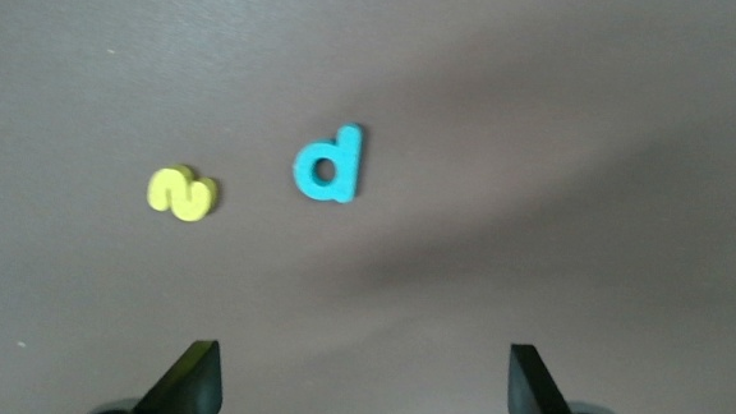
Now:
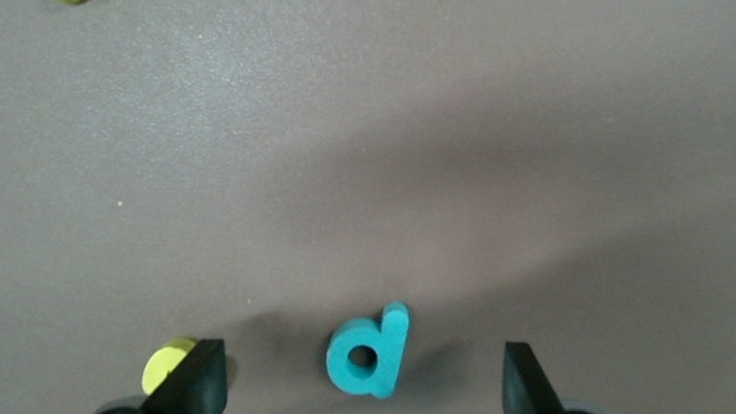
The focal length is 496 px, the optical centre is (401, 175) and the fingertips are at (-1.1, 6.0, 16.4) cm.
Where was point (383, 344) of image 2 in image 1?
[340, 155]
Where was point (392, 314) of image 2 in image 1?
[346, 130]
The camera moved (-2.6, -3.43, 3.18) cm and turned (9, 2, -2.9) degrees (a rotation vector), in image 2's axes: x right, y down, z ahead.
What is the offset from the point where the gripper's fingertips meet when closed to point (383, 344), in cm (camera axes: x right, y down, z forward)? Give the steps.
Match in image 1: (340, 155)
Lens distortion: small
Without the rotation = (340, 155) rotated by (-9, -2, 2.9) degrees = (321, 230)
Shift in y = 230 − 344 = -114 px
Pixels from centre = 230 − 175 = 55 px
Depth = (focal length × move down − pixels from centre × move ahead) ÷ shift = (496 × (-3.43) − 55 × 3.18) ÷ (-114) = (-1701.28 − 174.9) ÷ (-114) = -1876.18 ÷ (-114) = 16.5 cm
Right of the camera = (x − centre x) × depth ÷ focal length = (383 − 401) × 16.5 ÷ 496 = -0.6 cm
Down from the camera = (y − centre y) × depth ÷ focal length = (344 − 175) × 16.5 ÷ 496 = 5.6 cm
Offset = (right, down, depth) − fingertips = (-0.6, 5.6, 16.5) − (-1.1, 6.0, 16.4) = (0.5, -0.4, 0.1) cm
Between the fingers? yes
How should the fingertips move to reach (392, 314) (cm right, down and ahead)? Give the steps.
Match in image 1: (346, 130)
Lens distortion: small
Without the rotation = (346, 130) rotated by (-9, -2, 2.9) degrees = (329, 205)
Shift in y = 205 − 314 = -109 px
Pixels from centre = 205 − 175 = 30 px
Depth = (focal length × move down − pixels from centre × move ahead) ÷ shift = (496 × (-3.43) − 30 × 3.18) ÷ (-109) = (-1701.28 − 95.4) ÷ (-109) = -1796.68 ÷ (-109) = 16.5 cm
Right of the camera = (x − centre x) × depth ÷ focal length = (392 − 401) × 16.5 ÷ 496 = -0.3 cm
Down from the camera = (y − centre y) × depth ÷ focal length = (314 − 175) × 16.5 ÷ 496 = 4.6 cm
Offset = (right, down, depth) − fingertips = (-0.3, 4.6, 16.5) − (-1.1, 6.0, 16.4) = (0.8, -1.4, 0.1) cm
Between the fingers? maybe
